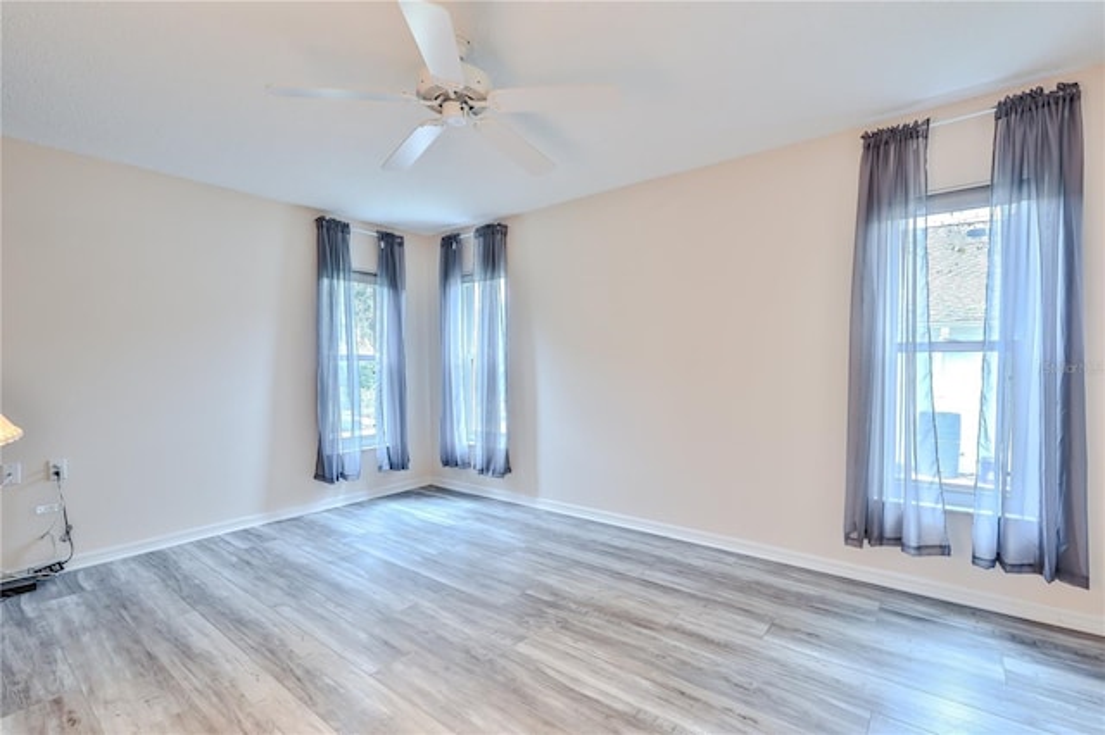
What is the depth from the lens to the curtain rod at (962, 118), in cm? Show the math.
Edge pixels: (930, 125), (995, 110)
Actual size across the line of sight ≈ 34.4 cm
Size in the image = √((995 - 930)² + (125 - 110)²) = 67 px
Focal length ≈ 510 px
Distance from the camera = focal length × actual size / size in the image = 510 × 34.4 / 67 = 261.9 cm
